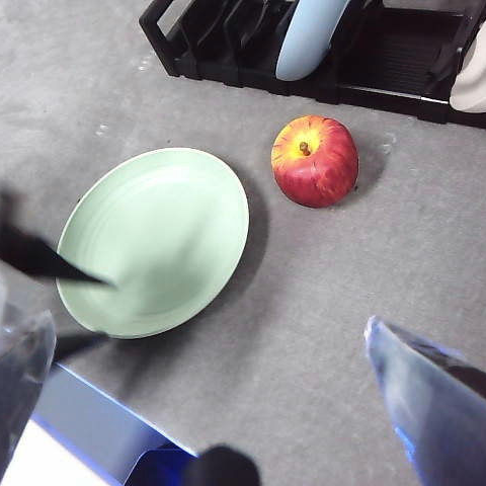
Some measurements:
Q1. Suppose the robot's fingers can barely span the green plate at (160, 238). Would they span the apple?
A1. Yes

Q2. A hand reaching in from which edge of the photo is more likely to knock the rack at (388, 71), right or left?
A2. Right

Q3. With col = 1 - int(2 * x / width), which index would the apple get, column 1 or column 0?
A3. Column 0

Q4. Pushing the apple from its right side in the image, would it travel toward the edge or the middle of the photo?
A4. The middle

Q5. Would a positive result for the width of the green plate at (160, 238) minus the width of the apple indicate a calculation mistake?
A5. No

